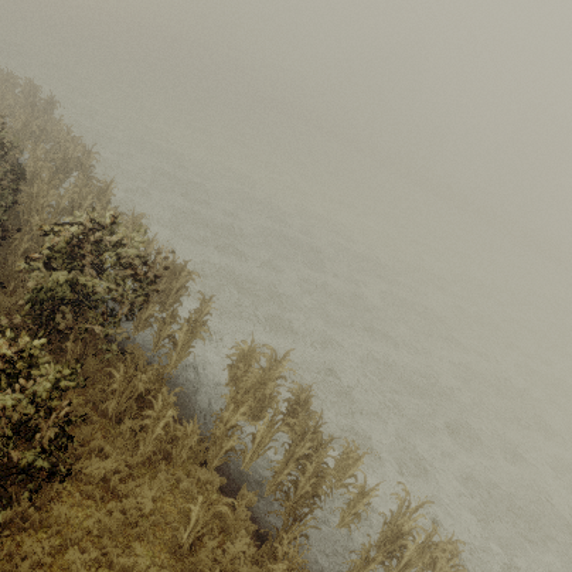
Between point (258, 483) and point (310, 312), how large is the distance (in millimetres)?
9024

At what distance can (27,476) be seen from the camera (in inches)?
287

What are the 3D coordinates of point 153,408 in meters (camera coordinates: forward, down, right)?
(9.70, 2.62, -2.88)

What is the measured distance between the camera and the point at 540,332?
30.1 metres

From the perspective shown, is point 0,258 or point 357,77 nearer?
point 0,258

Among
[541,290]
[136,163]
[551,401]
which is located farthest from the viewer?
[541,290]

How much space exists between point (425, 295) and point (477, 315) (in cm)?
369

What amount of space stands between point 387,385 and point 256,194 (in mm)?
16812

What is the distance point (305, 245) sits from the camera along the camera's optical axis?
80.7 ft

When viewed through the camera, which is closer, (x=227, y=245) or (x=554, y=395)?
(x=227, y=245)

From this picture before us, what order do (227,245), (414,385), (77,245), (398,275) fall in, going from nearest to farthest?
(77,245), (414,385), (227,245), (398,275)

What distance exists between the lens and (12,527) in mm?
7065

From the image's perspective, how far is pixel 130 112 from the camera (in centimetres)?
3370

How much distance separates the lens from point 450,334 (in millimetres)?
22945

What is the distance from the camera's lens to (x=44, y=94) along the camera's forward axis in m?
28.0

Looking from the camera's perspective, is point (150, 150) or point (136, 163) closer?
point (136, 163)

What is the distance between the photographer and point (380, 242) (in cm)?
3212

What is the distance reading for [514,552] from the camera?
480 inches

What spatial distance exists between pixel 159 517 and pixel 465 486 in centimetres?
919
